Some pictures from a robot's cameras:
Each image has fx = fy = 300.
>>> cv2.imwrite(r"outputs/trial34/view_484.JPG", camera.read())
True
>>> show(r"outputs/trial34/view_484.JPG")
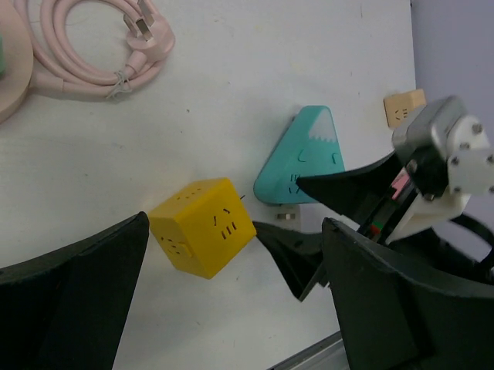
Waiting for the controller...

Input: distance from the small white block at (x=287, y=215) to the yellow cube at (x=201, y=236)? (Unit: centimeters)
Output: Around 15.1 cm
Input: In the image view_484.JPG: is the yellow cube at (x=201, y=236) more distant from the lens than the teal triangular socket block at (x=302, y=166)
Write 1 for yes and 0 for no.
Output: 0
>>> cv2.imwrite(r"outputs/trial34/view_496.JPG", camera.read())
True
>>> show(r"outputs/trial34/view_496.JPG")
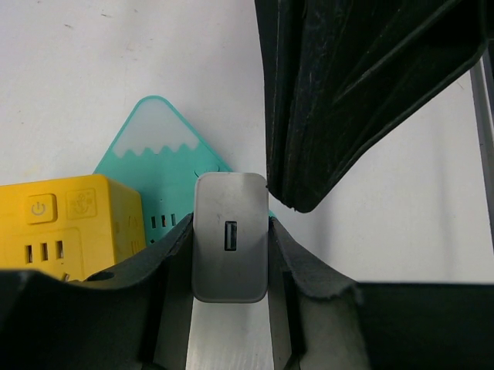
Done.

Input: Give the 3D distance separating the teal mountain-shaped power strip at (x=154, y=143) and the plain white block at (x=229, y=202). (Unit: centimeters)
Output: Around 9.8 cm
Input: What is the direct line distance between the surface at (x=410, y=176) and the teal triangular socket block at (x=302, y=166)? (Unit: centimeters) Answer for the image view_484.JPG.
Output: Around 18.6 cm
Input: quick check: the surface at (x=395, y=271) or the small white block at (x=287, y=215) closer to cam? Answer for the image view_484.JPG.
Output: The surface at (x=395, y=271)
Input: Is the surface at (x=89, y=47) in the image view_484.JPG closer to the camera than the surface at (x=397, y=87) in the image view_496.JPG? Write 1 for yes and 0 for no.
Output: 0
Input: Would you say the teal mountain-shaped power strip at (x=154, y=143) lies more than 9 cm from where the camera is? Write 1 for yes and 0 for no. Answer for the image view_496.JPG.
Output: 1
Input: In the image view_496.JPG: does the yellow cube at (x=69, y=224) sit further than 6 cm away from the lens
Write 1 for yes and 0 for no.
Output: 1
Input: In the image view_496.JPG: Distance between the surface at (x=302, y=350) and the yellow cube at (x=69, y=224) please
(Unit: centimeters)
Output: Around 11.4 cm
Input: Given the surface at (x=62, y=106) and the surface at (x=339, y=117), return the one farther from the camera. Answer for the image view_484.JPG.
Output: The surface at (x=339, y=117)
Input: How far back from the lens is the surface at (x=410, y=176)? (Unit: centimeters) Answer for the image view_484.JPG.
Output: Around 15.9 cm
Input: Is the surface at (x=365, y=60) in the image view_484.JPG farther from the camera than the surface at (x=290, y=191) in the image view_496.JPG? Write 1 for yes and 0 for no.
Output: 1
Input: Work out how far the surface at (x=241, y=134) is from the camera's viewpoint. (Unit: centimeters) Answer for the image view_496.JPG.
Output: Around 25.9 cm
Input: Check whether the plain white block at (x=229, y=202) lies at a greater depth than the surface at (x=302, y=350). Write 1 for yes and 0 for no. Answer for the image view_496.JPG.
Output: 1
